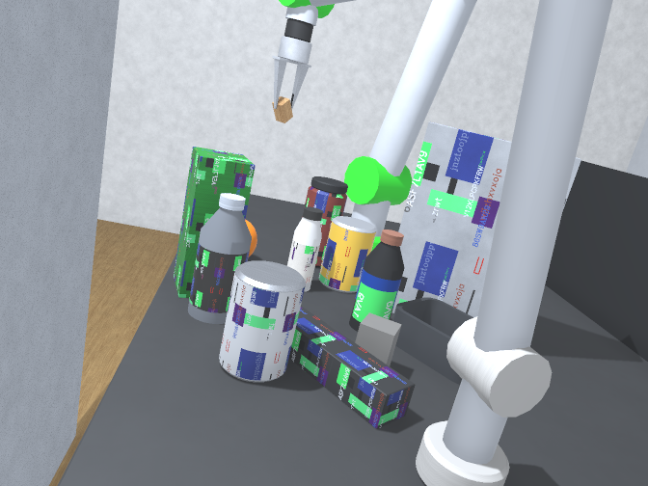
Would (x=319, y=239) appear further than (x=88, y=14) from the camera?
No

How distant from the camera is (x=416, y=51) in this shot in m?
0.938

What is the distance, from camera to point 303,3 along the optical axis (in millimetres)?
1172

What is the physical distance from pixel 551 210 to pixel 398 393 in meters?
0.241

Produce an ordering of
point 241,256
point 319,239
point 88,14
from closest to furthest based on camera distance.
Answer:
1. point 241,256
2. point 319,239
3. point 88,14

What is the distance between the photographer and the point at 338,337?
0.576 m

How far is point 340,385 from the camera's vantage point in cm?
52.7

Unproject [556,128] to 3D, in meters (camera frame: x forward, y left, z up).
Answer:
(0.333, -0.155, 0.076)

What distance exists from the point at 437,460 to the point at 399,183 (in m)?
0.691

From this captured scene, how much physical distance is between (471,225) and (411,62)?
393 millimetres

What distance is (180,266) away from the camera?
0.681 metres

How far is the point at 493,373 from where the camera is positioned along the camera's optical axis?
1.253 ft

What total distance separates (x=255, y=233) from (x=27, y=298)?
0.479m

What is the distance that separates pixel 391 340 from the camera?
57.0 cm

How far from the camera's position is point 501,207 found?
372 mm

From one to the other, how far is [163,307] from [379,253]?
0.931 feet

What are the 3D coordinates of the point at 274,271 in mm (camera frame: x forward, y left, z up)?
(532, 52, -30)

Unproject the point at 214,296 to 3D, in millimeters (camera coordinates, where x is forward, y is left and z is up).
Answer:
(615, 132, -65)

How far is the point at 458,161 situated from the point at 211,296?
1.248 ft

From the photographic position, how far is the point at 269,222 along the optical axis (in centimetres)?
112.2

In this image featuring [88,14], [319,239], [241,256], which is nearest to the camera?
[241,256]
